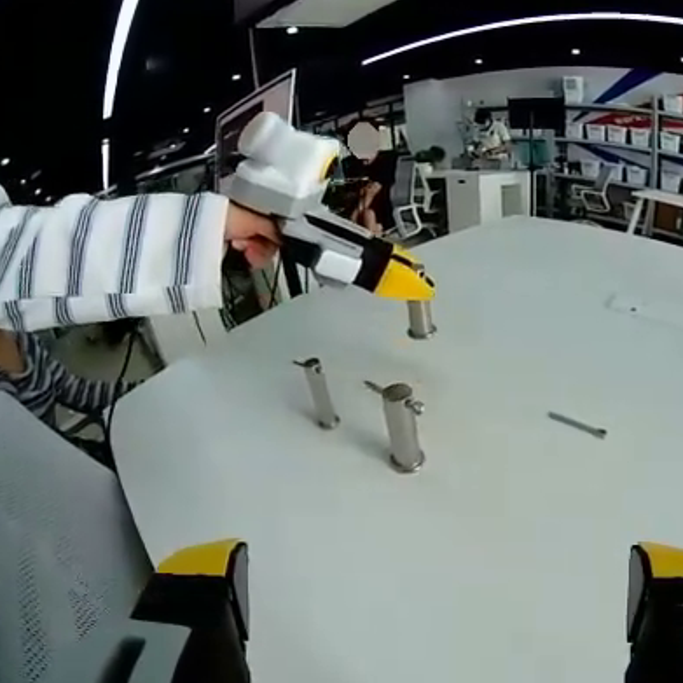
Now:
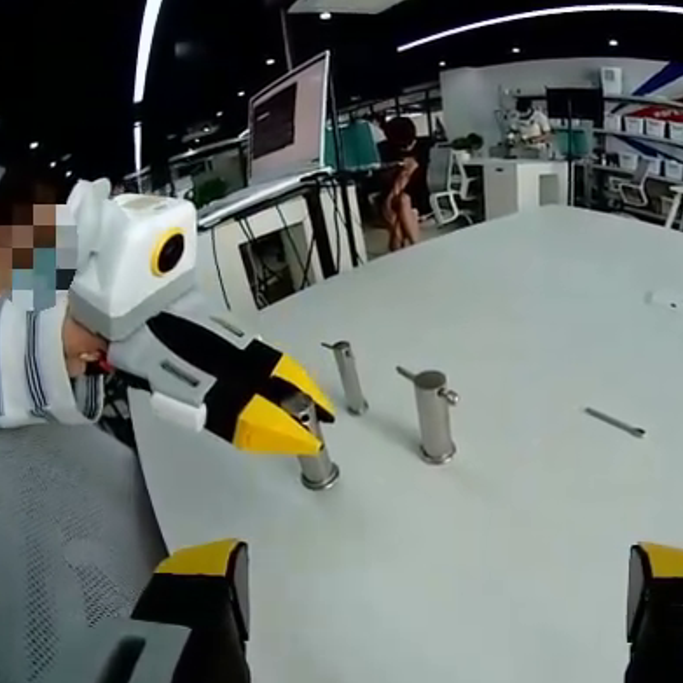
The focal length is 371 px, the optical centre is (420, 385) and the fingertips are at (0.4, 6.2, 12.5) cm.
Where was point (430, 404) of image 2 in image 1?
[398, 415]
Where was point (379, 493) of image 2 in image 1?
[355, 502]
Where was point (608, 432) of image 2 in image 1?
[572, 435]
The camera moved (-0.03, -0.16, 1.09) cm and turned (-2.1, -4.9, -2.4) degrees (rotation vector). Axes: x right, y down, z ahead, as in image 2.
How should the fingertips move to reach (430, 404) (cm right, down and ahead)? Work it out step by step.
Same point in image 1: (398, 415)
Lens distortion: small
Without the rotation = (398, 415) rotated by (2.1, 4.9, 2.4) degrees = (429, 401)
Shift in y = 401 - 404 = -3 px, too small to triangulate
Depth by eye: about 22.3 cm
Right of the camera = (x - centre x) * depth / focal length = (430 - 420) * 22.3 / 371 = 0.6 cm
Down from the camera = (y - centre y) * depth / focal length = (404 - 385) * 22.3 / 371 = 1.1 cm
From the fingertips = (right, down, depth) - fingertips = (0.6, 1.1, 22.3) - (0.4, 6.2, 12.5) = (0.2, -5.1, 9.8) cm
Is that point where the fingertips would close? no
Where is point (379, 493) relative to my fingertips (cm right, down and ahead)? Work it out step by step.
Same point in image 1: (355, 502)
Lens distortion: small
Without the rotation = (355, 502) rotated by (2.1, 4.9, 2.4) degrees = (383, 484)
Shift in y = 484 - 493 = -9 px, too small to triangulate
Depth by eye: about 23.6 cm
Right of the camera: about -2.7 cm
Down from the camera: about 7.1 cm
From the fingertips = (right, down, depth) - fingertips = (-2.7, 7.1, 23.6) - (0.4, 6.2, 12.5) = (-3.1, 0.9, 11.1) cm
Is that point where the fingertips would close? no
